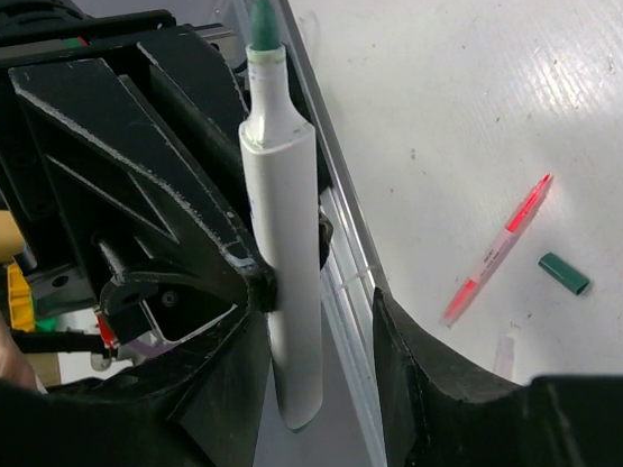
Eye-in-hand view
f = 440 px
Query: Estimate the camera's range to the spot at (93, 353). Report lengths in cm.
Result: 103.8
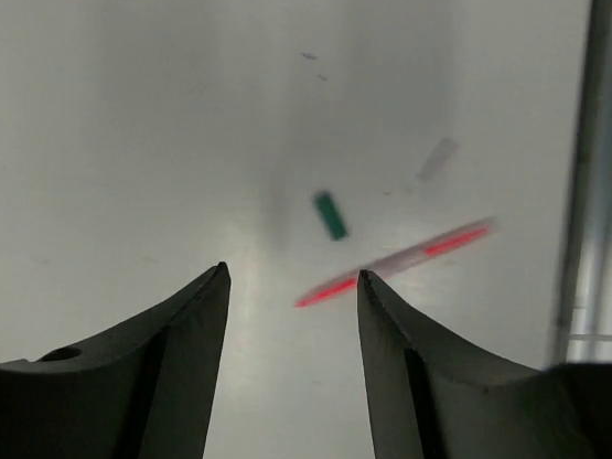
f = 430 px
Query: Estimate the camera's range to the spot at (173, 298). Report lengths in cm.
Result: 11.1
